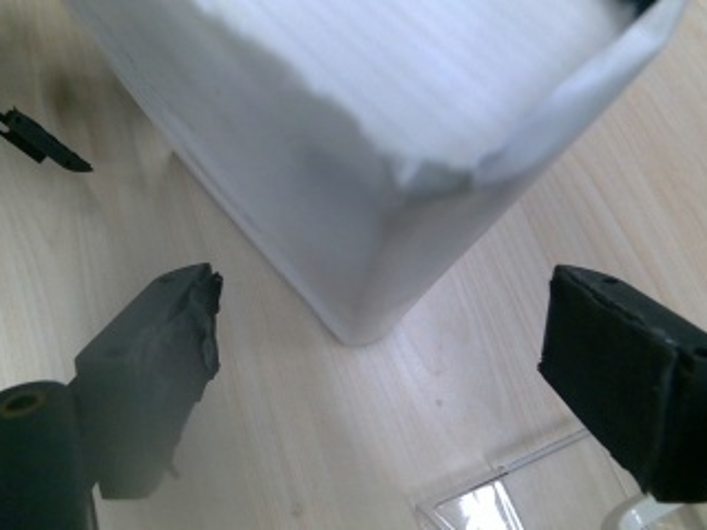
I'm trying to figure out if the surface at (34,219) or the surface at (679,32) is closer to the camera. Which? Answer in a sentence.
The surface at (34,219) is the nearer one.
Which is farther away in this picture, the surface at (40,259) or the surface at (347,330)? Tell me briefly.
The surface at (40,259), I'd say.
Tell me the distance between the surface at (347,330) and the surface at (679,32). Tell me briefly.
Somewhere around 297 mm.
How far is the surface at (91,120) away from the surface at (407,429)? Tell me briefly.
approx 245 mm
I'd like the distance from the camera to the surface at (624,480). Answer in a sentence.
I'd say 238 mm.
